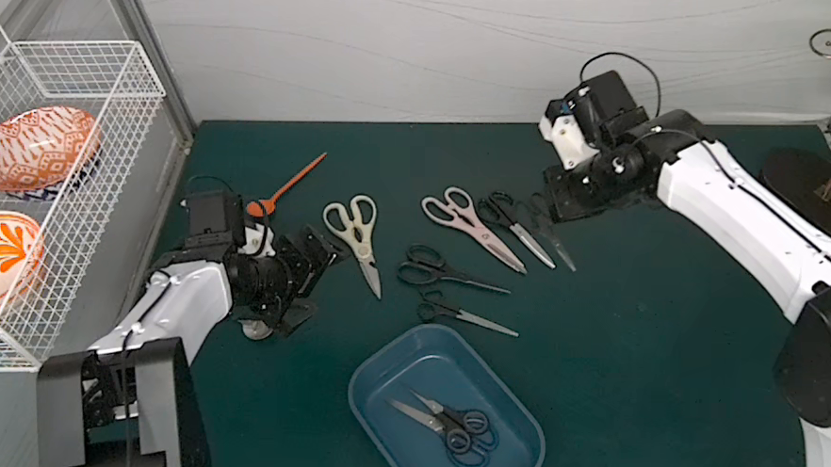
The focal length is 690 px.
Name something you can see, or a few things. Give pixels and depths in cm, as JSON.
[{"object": "blue handled scissors", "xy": [480, 450], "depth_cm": 86.1}, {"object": "cream handled kitchen scissors", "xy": [355, 220], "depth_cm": 109.5}, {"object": "black handled large scissors", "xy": [456, 427], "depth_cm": 87.3}, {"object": "blue plastic storage box", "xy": [433, 362], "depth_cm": 94.2}, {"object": "orange plastic spoon", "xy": [269, 206], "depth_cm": 111.3}, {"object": "pink grey handled scissors", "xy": [454, 207], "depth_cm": 111.7}]
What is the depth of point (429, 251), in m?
1.061
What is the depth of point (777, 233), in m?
0.574
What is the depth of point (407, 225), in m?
1.103
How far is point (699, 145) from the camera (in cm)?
64.2
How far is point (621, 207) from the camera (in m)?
0.781
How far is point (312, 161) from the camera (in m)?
1.176
